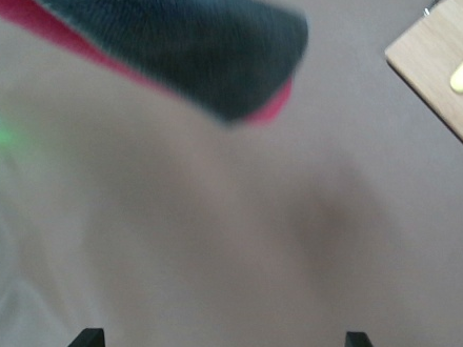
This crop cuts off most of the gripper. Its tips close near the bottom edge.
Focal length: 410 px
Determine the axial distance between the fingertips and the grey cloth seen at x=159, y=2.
Roughly 3.8 cm.
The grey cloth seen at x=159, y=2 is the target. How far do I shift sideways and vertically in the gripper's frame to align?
3.3 cm to the left; 14.2 cm up.
